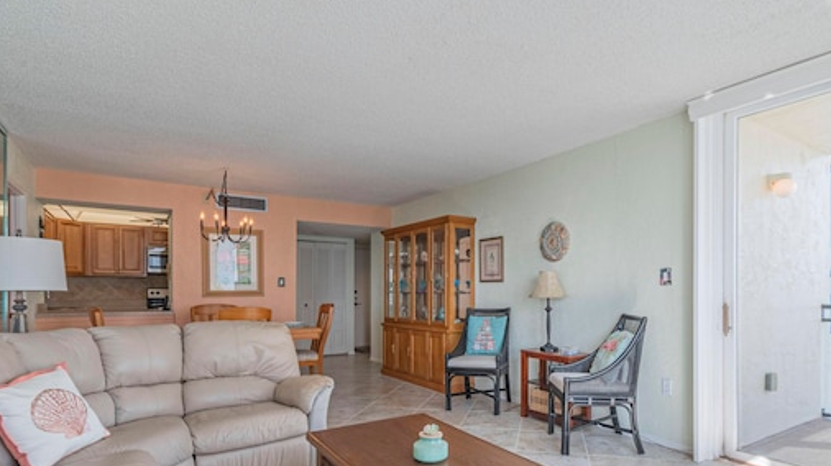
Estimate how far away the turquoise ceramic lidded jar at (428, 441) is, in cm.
170.0
